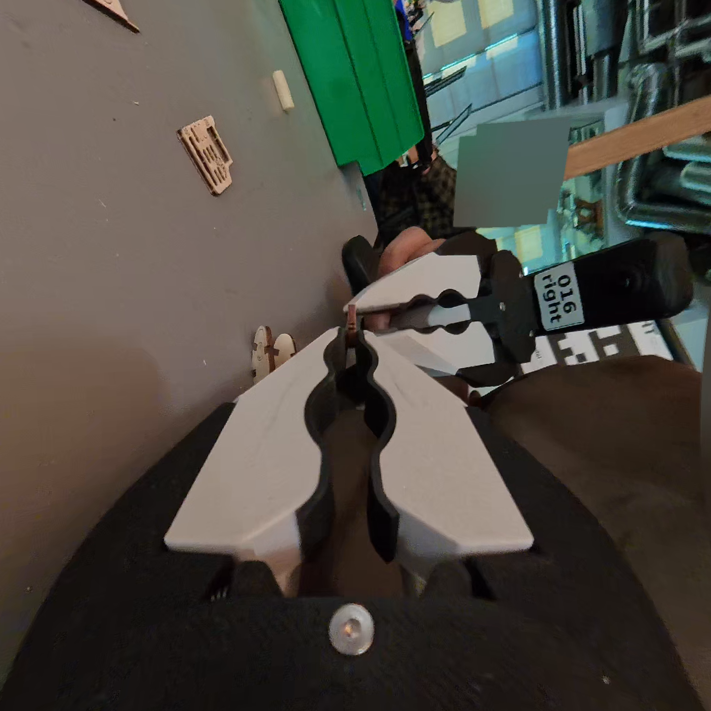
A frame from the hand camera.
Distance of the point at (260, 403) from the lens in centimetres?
about 9.5 cm
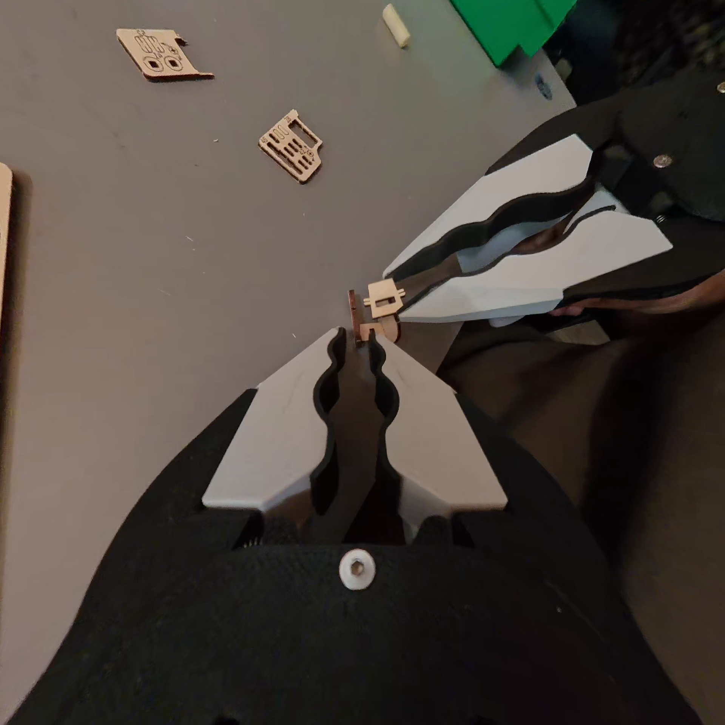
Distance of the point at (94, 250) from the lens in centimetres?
about 11.2 cm
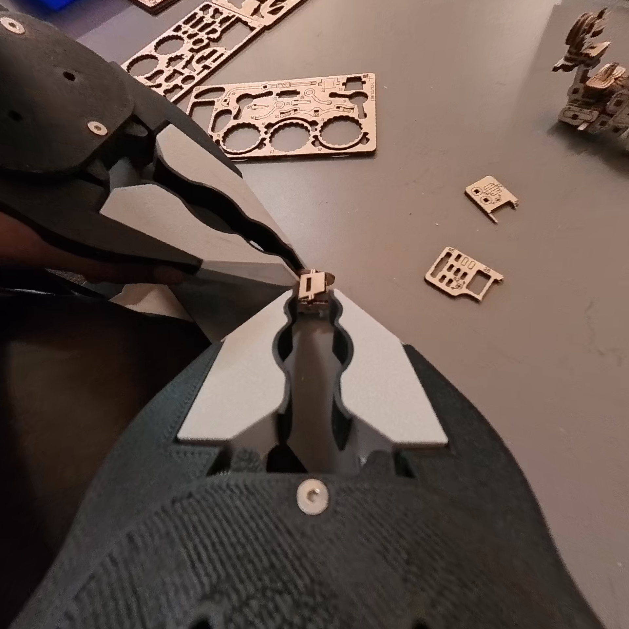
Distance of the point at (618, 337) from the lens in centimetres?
about 14.5 cm
